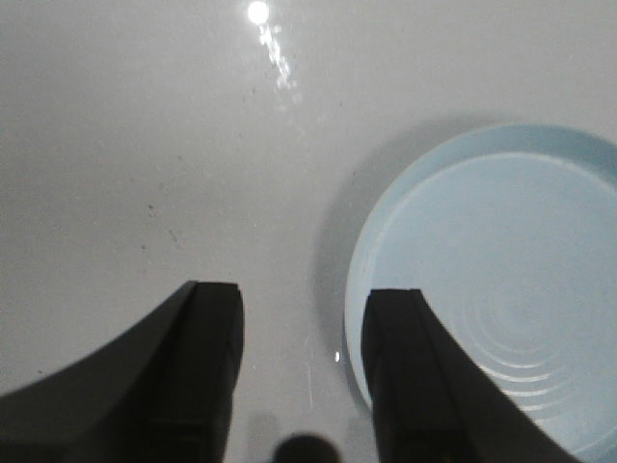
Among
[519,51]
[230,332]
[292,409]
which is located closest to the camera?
[230,332]

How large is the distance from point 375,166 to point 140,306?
137mm

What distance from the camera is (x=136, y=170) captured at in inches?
9.46

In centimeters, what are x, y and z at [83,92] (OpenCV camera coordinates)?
(-11.5, -6.0, 24.3)

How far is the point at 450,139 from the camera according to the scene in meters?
0.248

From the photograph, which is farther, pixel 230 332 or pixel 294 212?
pixel 294 212

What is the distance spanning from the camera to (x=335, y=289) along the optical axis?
239 mm

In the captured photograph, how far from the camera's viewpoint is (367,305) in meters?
0.111

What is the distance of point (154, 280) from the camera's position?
0.235 meters

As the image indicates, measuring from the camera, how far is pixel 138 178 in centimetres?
24.0

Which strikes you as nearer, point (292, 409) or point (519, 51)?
point (292, 409)

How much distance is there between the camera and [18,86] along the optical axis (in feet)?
0.794

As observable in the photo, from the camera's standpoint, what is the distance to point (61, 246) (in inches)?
9.26

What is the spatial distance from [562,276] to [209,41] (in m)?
0.219

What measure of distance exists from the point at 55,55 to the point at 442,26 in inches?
7.99

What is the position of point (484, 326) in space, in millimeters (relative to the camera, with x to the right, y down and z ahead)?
(89, 59, 241)

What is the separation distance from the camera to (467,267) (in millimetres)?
243

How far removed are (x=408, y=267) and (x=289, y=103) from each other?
0.343ft

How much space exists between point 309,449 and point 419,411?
18.0 cm

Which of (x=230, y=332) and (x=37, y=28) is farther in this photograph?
(x=37, y=28)

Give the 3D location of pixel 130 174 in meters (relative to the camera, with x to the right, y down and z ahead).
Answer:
(-0.090, -0.018, 0.240)

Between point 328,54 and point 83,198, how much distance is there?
0.145m

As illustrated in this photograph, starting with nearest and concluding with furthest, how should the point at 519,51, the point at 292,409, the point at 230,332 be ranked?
the point at 230,332, the point at 292,409, the point at 519,51
